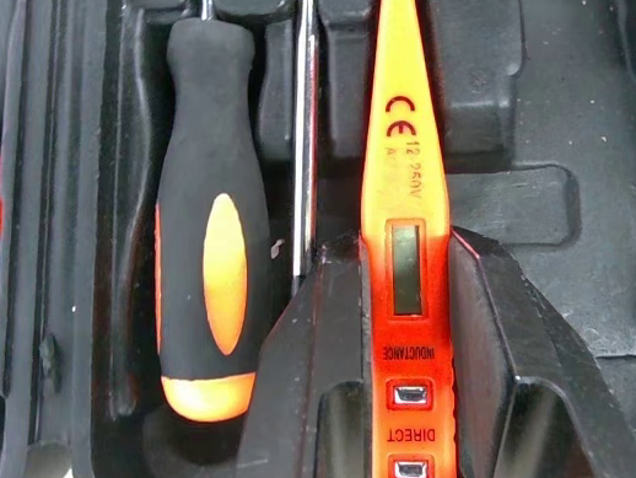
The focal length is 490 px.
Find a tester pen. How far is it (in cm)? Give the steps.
Location: (399, 170)
Edge pixels: (361, 221), (449, 218)
Apparent size = sqrt((449 - 361)**2 + (221 - 218)**2) = 88 px
Actual size ~ 1.6 cm
Distance from the camera = focal length * actual size / apparent size = 490 * 1.6 / 88 = 8.9 cm
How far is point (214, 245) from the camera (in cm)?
9.5
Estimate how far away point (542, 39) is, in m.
0.118
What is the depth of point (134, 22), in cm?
10.5
